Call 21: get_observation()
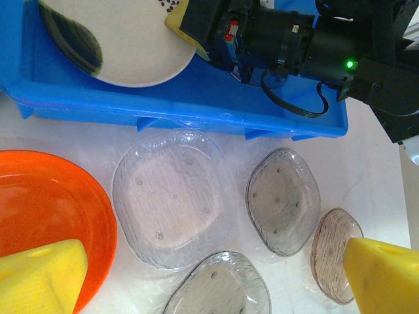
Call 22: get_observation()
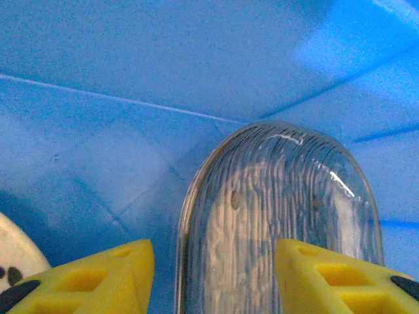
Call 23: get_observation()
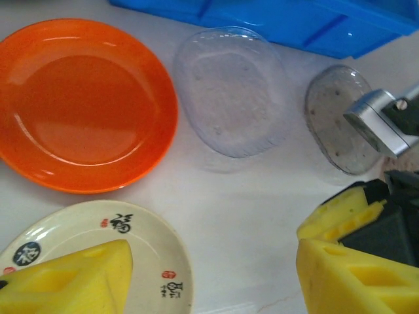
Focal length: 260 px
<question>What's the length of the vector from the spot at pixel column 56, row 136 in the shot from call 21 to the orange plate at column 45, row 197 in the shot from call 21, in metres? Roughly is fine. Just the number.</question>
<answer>0.06</answer>
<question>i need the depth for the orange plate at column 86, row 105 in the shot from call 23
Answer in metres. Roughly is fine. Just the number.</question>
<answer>0.22</answer>
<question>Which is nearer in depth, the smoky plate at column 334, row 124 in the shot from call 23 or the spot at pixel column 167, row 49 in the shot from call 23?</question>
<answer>spot at pixel column 167, row 49 in the shot from call 23</answer>
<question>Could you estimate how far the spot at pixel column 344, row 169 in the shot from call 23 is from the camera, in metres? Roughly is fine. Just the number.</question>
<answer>0.34</answer>
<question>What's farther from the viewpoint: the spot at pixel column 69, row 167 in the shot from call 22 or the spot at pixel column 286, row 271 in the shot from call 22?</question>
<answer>spot at pixel column 69, row 167 in the shot from call 22</answer>
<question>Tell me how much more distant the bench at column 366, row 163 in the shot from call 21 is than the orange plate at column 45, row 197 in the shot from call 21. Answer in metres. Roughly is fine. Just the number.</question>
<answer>0.33</answer>
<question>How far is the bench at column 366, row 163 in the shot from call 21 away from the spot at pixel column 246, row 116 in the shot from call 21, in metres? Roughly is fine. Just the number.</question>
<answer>0.43</answer>
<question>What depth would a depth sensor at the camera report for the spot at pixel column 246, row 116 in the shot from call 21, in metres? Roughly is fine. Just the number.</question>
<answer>0.24</answer>
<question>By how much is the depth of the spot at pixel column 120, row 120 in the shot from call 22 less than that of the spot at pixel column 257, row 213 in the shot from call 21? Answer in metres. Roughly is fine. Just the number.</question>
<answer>0.24</answer>
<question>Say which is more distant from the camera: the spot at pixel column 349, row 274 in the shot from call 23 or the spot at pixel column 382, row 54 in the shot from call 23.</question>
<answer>spot at pixel column 382, row 54 in the shot from call 23</answer>
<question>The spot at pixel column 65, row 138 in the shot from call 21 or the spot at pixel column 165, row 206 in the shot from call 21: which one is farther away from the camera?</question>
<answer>spot at pixel column 165, row 206 in the shot from call 21</answer>
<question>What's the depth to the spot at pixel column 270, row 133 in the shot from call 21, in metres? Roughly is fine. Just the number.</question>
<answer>0.32</answer>
